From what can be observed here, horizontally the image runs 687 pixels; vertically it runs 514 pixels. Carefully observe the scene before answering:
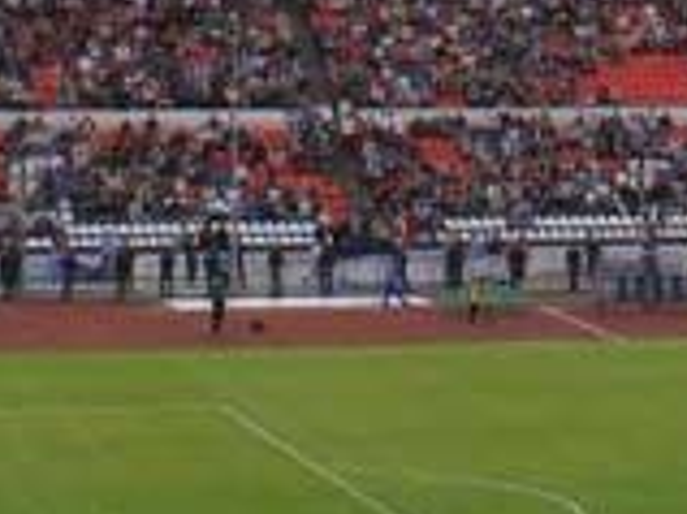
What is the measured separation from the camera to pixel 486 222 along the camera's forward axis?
2460 inches

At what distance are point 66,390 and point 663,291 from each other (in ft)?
50.5

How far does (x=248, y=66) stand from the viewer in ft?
229

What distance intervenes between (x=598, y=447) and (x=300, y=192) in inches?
1212

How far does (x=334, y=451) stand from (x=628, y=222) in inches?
1209

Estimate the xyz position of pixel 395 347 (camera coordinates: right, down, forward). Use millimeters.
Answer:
(763, 1302, 45904)

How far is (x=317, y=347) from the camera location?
151ft

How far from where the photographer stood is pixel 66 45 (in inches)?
2755

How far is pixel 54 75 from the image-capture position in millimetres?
68119

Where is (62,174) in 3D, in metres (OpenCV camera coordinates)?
(-5.49, -1.62, 63.07)

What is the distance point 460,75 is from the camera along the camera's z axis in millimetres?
70455

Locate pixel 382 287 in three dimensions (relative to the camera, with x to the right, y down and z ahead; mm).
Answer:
(691, 519, 55096)

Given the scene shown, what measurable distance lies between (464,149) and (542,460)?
3495 cm

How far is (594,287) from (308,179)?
36.3 ft

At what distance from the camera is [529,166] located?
65237 mm

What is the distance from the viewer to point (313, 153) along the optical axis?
65.4m

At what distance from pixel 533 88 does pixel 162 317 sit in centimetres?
2053

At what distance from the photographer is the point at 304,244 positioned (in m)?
60.7
